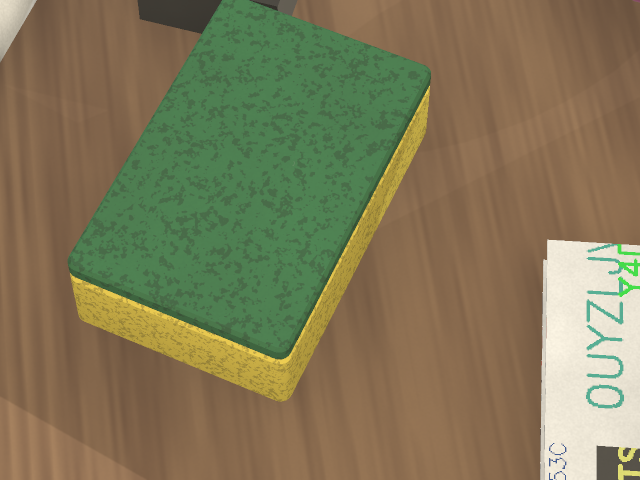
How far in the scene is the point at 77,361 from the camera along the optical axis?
0.569m

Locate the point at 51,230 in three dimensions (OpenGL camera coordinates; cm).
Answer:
(-7.9, 0.3, -59.1)

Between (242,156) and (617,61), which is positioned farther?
(617,61)

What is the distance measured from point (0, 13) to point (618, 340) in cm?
20.9

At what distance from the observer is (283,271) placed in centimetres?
54.6

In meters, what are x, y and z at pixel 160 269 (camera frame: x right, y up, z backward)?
(-0.044, -0.008, -0.546)

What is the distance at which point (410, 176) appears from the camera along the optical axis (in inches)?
23.65

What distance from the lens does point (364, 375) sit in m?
0.567

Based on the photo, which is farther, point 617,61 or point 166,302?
point 617,61

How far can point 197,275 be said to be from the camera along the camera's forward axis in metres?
0.545

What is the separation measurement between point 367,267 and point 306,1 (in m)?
0.099

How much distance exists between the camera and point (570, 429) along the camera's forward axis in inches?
21.45

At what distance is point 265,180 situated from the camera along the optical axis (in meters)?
0.561

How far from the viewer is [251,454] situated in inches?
21.82

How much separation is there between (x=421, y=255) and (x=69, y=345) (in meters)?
0.106

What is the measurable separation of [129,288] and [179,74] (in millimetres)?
72

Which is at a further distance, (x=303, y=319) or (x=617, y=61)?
(x=617, y=61)

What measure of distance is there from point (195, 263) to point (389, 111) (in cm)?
7.4

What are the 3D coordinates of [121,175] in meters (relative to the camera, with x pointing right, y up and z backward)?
(-0.056, 0.018, -0.562)

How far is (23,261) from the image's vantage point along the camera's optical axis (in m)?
0.585

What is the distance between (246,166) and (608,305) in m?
0.109
